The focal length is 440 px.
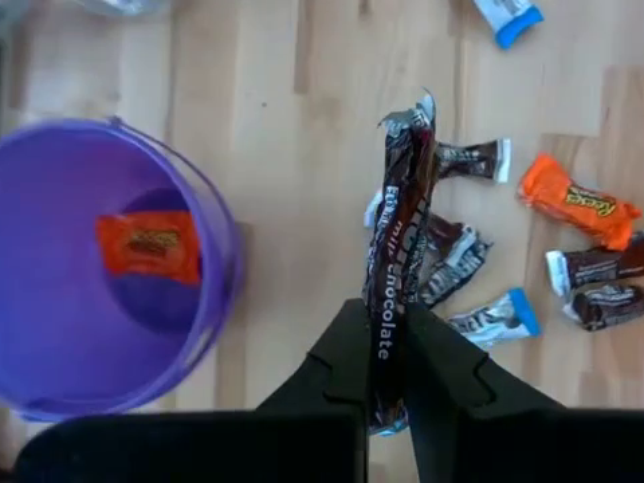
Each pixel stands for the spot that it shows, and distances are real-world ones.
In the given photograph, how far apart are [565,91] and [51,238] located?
14.21 inches

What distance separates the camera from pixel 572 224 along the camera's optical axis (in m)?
0.296

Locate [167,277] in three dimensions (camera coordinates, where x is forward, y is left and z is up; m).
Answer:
(0.326, 0.114, -0.026)

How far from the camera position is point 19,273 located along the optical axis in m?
0.267

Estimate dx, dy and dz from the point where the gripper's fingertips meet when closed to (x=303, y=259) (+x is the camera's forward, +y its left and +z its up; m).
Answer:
(0.212, 0.029, 0.007)

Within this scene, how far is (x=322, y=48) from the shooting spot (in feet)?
1.045

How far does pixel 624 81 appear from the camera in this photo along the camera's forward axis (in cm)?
29.3

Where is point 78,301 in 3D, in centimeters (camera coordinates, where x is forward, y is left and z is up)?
(30.9, 16.8, -4.2)

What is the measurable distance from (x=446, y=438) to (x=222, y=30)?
0.336m

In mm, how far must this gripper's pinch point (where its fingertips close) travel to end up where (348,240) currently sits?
209

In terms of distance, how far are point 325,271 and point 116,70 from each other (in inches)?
8.67

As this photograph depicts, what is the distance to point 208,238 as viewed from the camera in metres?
0.211

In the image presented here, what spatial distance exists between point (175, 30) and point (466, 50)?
0.216 metres

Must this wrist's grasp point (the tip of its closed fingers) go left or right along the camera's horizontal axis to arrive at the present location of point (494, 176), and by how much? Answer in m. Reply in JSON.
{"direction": "right", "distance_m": 0.101}

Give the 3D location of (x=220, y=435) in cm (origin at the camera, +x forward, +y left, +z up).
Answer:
(3.6, 0.8, -1.6)

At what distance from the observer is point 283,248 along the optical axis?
0.322 m

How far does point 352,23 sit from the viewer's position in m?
0.316

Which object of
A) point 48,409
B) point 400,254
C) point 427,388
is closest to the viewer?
point 427,388

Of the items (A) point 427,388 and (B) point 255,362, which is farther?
(B) point 255,362

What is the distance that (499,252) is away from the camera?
30.3cm

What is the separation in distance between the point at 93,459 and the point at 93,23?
38.6cm

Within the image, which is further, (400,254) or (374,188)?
(374,188)

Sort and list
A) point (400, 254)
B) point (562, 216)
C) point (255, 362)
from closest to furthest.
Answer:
1. point (400, 254)
2. point (562, 216)
3. point (255, 362)

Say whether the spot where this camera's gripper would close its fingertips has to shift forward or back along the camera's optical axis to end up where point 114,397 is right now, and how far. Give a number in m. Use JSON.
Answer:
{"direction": "forward", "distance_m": 0.113}

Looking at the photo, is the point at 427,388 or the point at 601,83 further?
the point at 601,83

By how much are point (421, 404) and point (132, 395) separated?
185mm

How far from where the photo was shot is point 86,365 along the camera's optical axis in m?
0.266
